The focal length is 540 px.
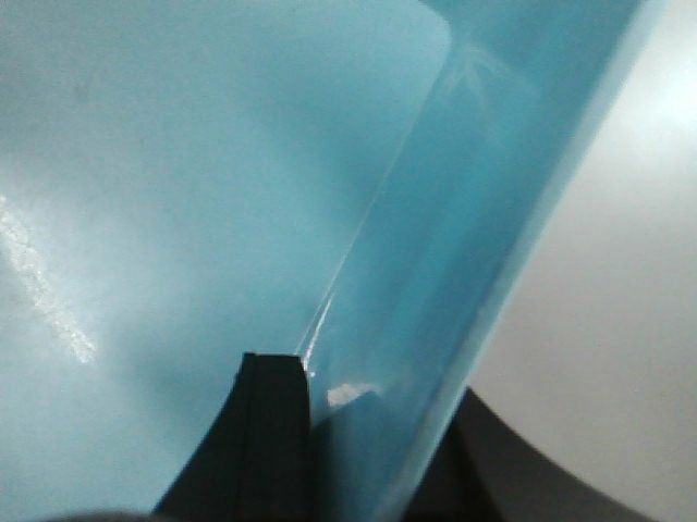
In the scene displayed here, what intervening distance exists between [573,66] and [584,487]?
0.07 meters

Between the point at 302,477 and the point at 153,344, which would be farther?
the point at 153,344

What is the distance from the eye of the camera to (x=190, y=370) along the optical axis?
16.5 centimetres

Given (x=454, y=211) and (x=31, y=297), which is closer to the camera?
(x=454, y=211)

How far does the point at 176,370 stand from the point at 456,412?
11.0 cm

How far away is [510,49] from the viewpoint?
12.8 cm

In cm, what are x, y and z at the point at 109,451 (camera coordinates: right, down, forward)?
(-7.2, 6.4, 16.5)

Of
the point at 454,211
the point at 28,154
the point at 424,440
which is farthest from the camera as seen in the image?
the point at 28,154

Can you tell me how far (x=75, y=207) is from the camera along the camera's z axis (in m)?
0.16

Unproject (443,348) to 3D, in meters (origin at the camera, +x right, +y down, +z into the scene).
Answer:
(0.014, 0.016, 0.081)

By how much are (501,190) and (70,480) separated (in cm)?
15.0

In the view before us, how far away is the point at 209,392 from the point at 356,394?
8.5 cm

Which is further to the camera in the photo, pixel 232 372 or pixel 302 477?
pixel 232 372

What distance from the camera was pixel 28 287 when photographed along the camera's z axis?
0.507 ft

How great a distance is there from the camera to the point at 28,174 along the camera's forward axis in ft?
0.50

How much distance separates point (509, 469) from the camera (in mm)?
69

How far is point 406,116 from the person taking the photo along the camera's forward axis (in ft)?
0.53

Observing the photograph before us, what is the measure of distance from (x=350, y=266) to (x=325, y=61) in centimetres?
6.1

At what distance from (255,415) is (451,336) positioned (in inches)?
1.35

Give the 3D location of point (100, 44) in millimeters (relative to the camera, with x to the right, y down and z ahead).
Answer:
(-67, -54, 149)

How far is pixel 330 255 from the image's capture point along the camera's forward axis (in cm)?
16.4

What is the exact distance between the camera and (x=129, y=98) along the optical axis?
0.15 m

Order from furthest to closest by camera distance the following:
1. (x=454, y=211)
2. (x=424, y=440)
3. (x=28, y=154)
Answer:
(x=28, y=154), (x=454, y=211), (x=424, y=440)
